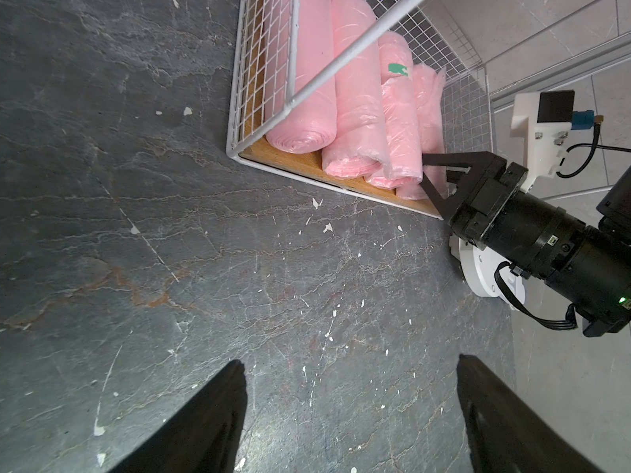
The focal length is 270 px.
[request] Looking at this wrist-camera photo, should the end effector go up or down to be pointed right at the teal sticker?
[reply] Move the hand up.
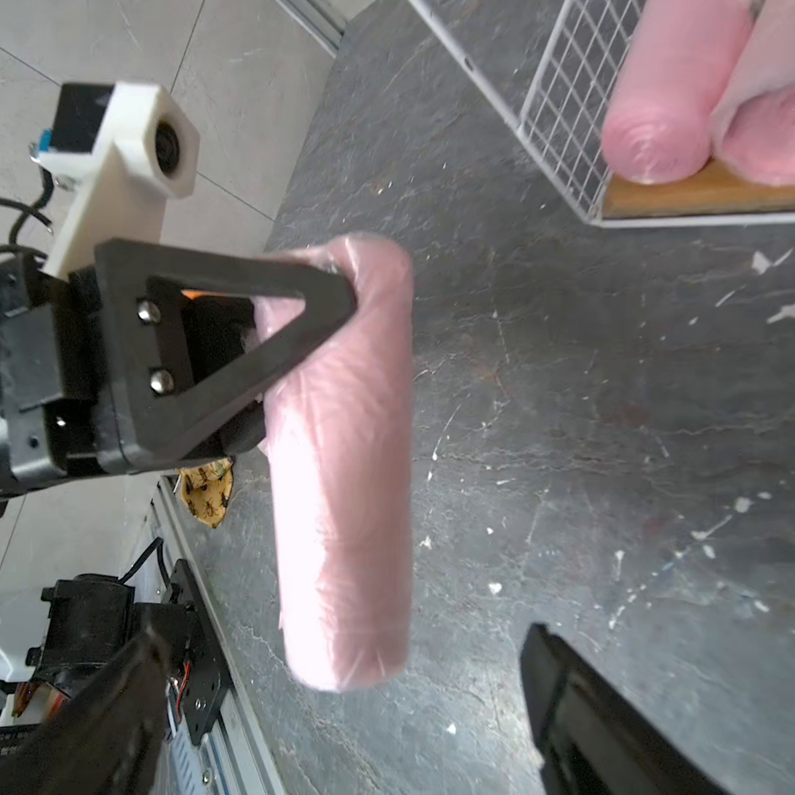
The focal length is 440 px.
[request] Looking at this wrist-camera photo, should the end effector go up or down to be pointed right at the pale pink roll located at column 692, row 34?
[reply] Move the hand up.
